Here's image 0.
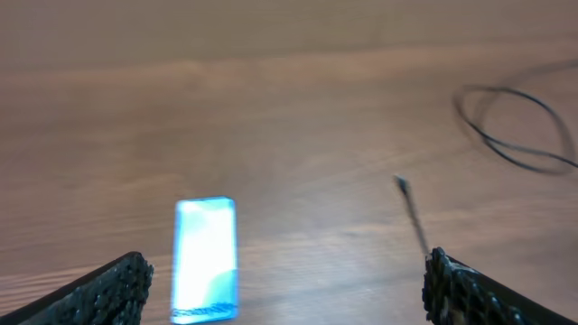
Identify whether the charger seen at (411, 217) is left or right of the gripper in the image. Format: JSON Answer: {"answer": "right"}
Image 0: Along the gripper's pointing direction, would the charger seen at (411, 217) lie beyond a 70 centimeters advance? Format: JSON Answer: {"answer": false}
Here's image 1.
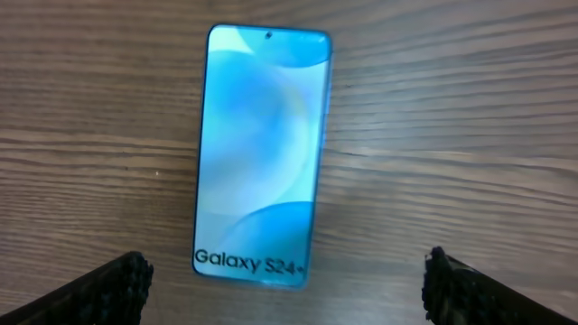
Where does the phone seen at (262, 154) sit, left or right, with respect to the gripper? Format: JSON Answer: {"answer": "left"}
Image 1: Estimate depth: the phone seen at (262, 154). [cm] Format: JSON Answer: {"answer_cm": 17.9}
